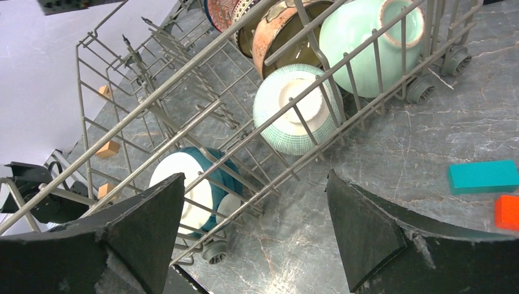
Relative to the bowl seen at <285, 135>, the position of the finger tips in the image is lower.
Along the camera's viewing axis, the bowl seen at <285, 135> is 29.2 centimeters out.
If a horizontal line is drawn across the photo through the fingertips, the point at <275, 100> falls above it.
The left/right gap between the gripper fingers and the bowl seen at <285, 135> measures 3.2 centimeters to the right.
